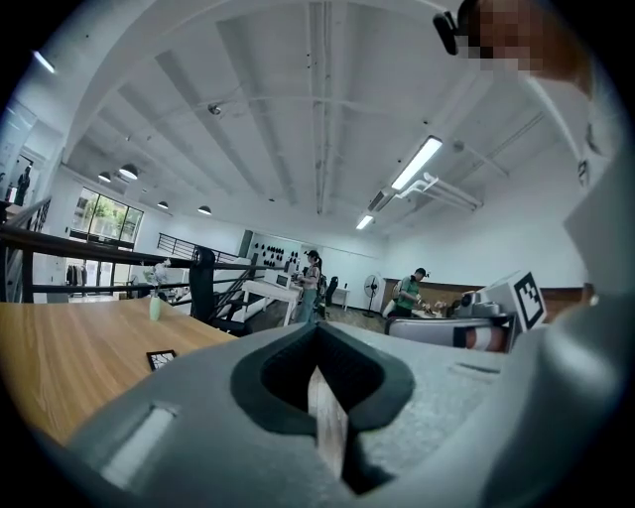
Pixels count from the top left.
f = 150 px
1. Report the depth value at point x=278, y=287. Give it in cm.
260.7 cm
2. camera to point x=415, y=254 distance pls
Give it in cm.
394.1 cm
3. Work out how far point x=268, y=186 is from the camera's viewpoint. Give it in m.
5.093 m
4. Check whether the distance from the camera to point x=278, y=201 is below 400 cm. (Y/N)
N
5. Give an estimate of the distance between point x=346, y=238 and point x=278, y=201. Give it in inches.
123.4 in
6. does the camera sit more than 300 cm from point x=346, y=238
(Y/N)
Y
